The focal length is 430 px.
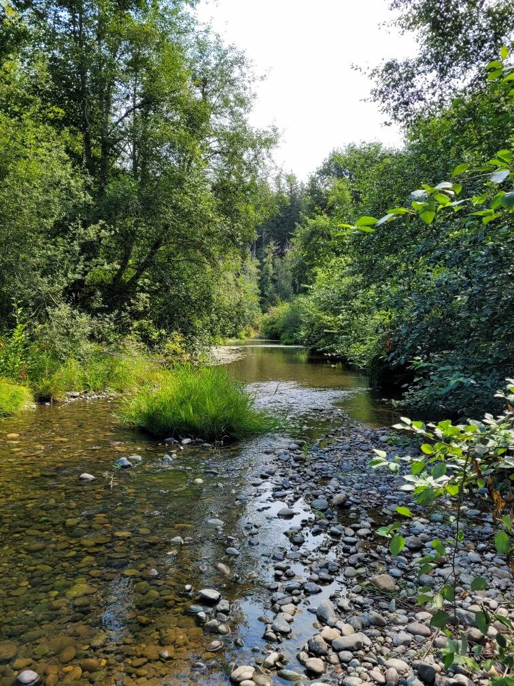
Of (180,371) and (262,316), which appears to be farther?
(262,316)

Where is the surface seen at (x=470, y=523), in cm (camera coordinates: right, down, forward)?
(242, 203, 488)

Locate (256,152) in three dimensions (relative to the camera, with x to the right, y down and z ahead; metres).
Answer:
(-0.02, -9.22, 20.86)

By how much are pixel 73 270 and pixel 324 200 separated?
4339cm

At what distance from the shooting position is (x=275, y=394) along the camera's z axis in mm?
12992

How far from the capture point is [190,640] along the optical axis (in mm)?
3137

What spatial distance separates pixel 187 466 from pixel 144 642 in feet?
12.1

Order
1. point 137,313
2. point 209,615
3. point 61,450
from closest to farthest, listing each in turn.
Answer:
point 209,615 → point 61,450 → point 137,313

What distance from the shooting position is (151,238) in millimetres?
16469

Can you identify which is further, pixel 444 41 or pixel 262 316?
pixel 262 316

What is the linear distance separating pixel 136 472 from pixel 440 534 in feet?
13.6

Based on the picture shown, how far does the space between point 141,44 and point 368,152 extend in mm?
9018

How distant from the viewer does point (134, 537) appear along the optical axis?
177 inches

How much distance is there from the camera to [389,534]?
72.6 inches

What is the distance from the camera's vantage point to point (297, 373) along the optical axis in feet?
59.7

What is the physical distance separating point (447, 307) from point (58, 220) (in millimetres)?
11657

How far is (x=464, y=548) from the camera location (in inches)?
170

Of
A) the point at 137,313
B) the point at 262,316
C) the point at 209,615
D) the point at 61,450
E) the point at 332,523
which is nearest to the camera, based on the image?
the point at 209,615

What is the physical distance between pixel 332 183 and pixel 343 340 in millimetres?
37221

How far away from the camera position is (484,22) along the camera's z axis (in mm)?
9414

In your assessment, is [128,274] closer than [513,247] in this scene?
No

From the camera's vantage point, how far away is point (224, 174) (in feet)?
65.4

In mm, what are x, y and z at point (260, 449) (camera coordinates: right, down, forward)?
(68, 1935, 7848)
